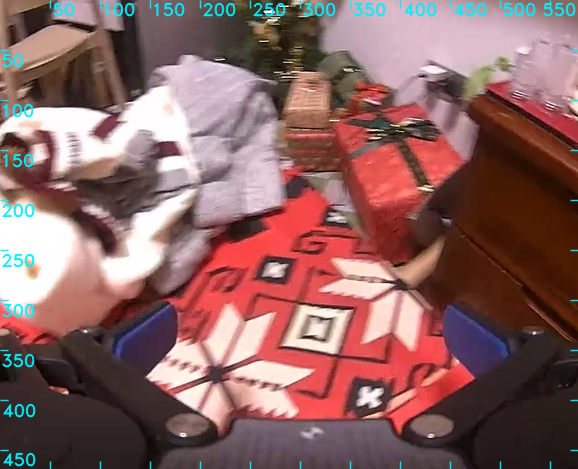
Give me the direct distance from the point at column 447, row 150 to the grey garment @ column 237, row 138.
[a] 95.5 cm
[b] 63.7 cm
b
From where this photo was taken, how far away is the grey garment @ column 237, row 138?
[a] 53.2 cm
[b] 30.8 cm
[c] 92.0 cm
b
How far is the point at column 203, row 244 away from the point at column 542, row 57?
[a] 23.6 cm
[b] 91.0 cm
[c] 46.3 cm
c
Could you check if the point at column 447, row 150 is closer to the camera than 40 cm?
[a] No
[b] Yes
a
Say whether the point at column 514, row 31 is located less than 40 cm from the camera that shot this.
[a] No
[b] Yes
a
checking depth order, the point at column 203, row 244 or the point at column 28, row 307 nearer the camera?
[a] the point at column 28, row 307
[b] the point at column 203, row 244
a
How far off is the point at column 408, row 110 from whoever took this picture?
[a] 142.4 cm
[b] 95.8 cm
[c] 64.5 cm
b
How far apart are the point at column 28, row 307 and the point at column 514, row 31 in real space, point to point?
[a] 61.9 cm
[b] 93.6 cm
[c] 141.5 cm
b
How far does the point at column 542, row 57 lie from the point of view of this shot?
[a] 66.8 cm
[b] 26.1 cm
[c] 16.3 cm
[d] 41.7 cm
d
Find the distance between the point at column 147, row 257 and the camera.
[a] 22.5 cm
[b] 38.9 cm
a
